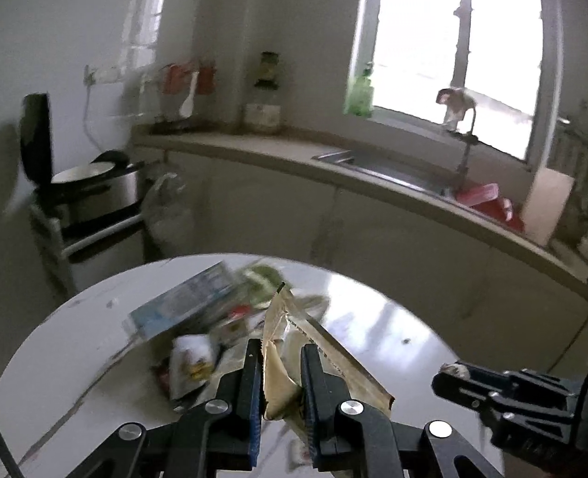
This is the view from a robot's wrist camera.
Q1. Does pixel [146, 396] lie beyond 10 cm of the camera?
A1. Yes.

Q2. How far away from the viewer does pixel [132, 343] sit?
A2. 30.4 cm.

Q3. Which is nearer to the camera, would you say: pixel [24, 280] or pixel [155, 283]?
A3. Pixel [155, 283].

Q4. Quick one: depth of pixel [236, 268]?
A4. 47.5 cm.

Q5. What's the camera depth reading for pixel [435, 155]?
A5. 116.4 cm.

